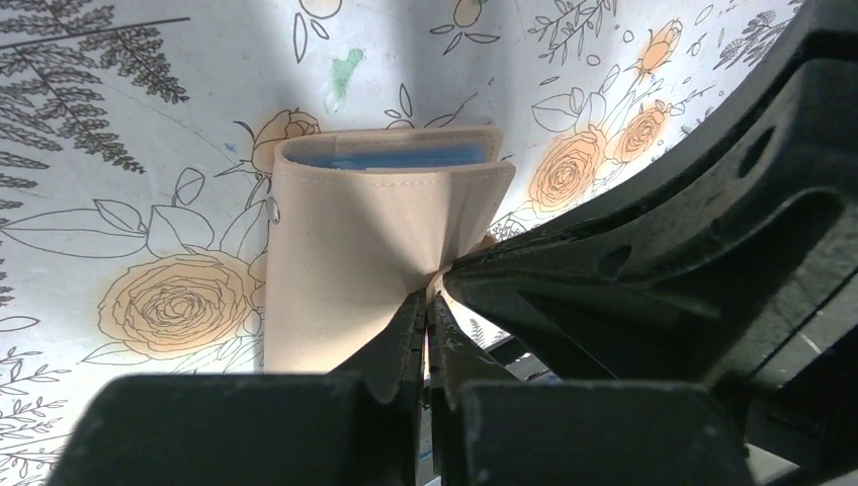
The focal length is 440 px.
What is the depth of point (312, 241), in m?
0.119
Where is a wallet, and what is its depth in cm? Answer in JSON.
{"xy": [385, 197], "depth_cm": 11.5}
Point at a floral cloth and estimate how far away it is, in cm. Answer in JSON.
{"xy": [159, 90], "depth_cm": 8.8}
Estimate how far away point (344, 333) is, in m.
0.143
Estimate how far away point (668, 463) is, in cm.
3.0
